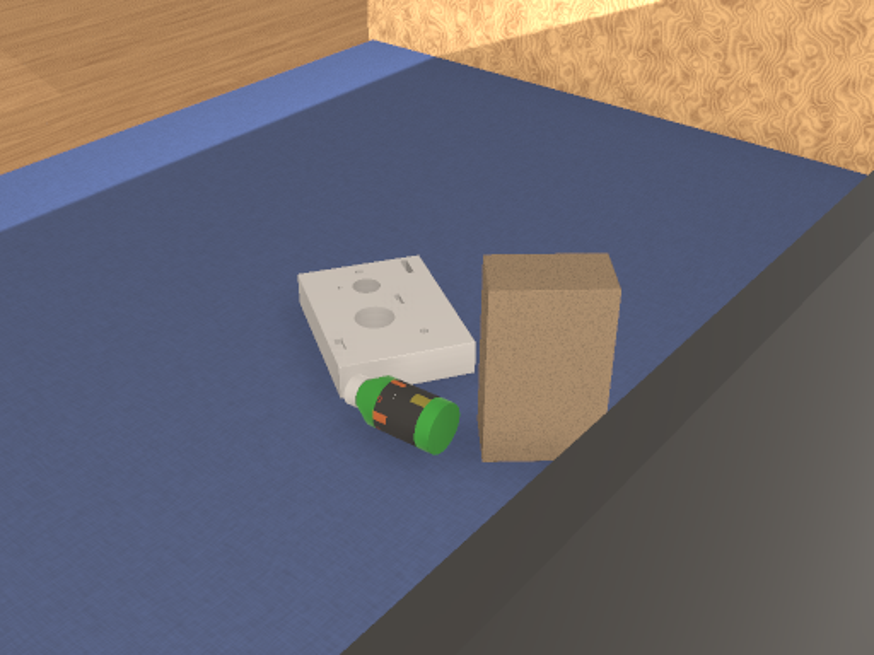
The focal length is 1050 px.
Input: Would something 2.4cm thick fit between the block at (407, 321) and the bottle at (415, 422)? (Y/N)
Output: N
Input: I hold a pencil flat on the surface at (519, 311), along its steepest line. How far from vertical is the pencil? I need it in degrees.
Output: About 0 degrees
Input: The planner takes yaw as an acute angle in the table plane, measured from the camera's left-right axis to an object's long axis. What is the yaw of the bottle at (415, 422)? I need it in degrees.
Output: About 35 degrees
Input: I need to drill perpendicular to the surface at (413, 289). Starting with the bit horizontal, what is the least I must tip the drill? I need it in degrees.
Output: About 90 degrees
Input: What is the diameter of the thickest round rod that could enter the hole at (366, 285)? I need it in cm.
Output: About 3.0cm
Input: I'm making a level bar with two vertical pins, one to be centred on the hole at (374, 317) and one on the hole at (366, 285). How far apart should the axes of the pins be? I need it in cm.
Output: About 6.4cm
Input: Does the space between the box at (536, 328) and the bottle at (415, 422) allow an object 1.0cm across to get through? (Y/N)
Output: Y
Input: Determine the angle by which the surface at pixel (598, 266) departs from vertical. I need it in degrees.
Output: About 90 degrees
